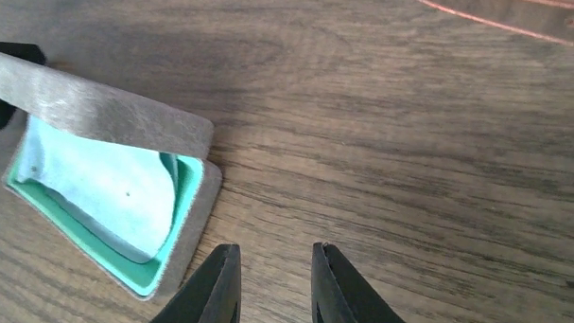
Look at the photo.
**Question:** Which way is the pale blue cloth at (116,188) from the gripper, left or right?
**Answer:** Left

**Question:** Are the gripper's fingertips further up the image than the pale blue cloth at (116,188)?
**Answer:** No

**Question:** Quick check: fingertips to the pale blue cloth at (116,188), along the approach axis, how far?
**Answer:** 99 mm

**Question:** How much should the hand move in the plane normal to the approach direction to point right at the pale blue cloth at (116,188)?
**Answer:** Left 88 mm / down 44 mm

